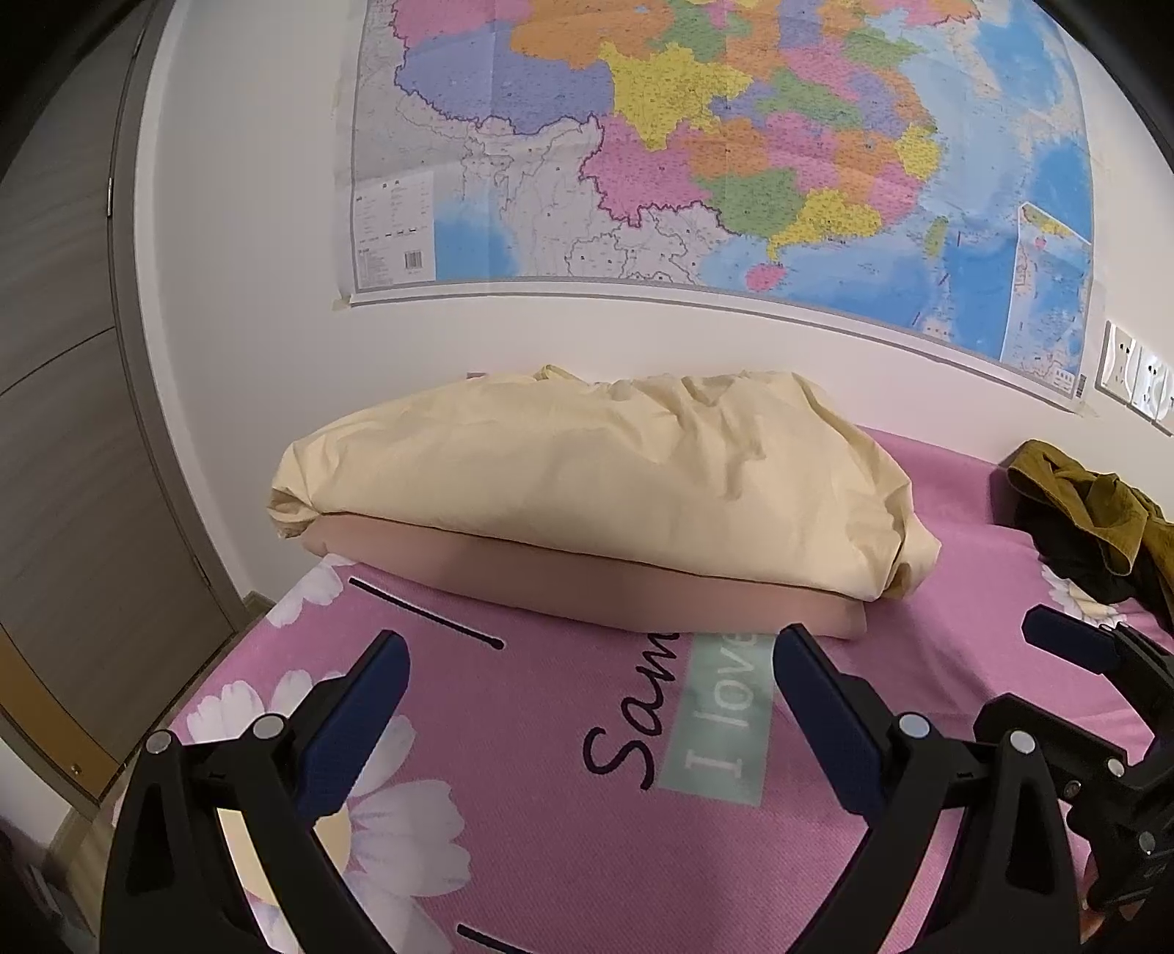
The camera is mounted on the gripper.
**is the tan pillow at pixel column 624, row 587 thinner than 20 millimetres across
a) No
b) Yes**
a

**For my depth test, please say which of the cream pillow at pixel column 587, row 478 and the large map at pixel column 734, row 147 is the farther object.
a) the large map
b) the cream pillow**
a

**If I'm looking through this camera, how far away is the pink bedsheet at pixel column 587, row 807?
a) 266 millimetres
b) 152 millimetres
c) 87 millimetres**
b

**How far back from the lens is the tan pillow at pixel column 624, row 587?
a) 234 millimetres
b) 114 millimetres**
a

